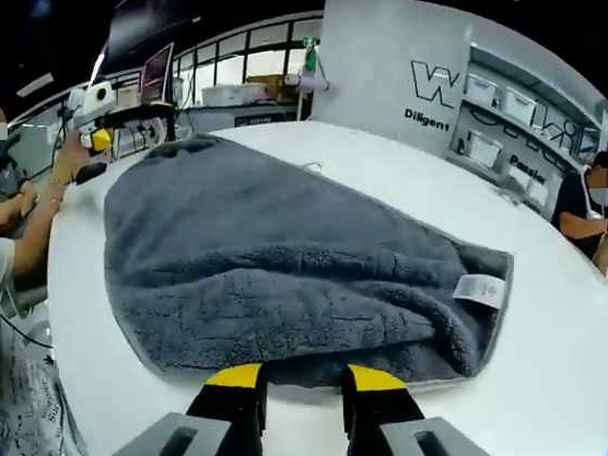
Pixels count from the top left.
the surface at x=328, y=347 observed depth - 5 inches
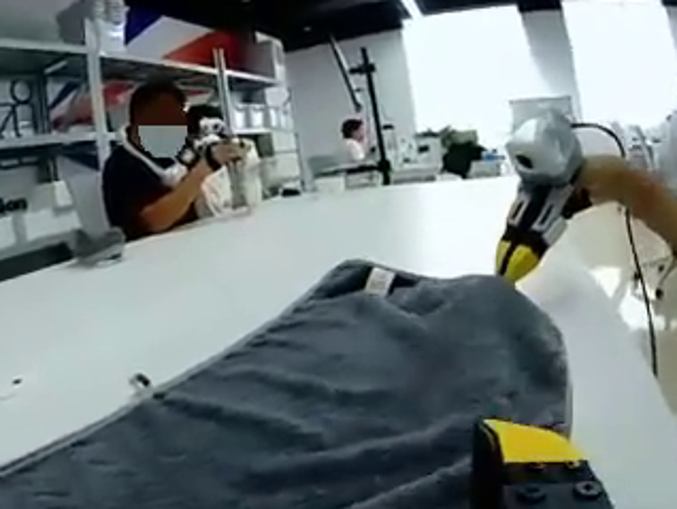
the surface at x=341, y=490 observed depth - 9 inches
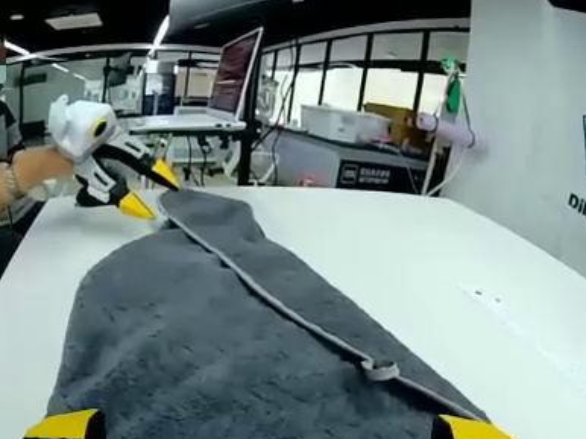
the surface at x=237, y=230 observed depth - 15 inches
